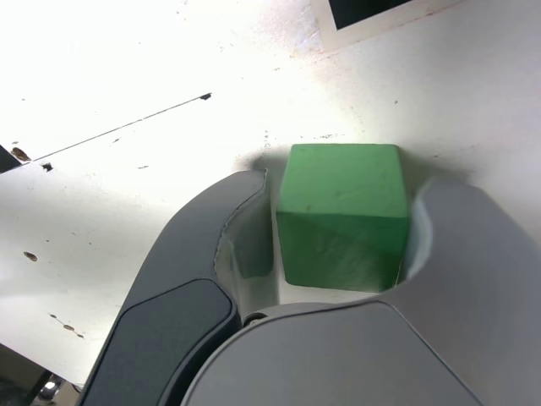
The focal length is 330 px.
Operator: depth of the spot at pixel (360, 70)
[inches]
Robot: 4.3 inches
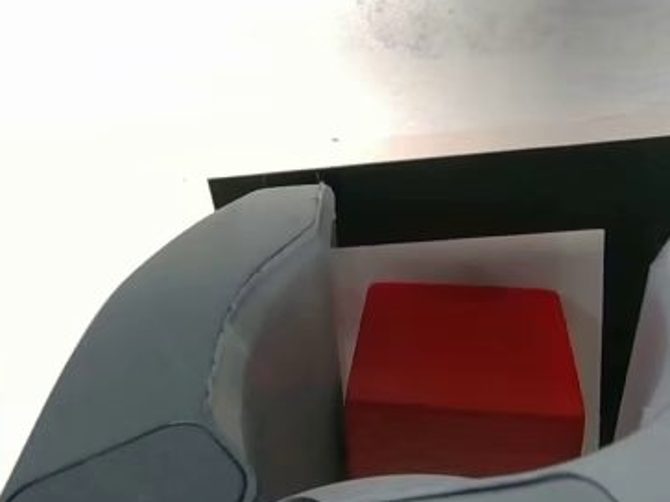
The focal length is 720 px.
Operator: depth of the spot at pixel (209, 0)
[inches]
Robot: 5.3 inches
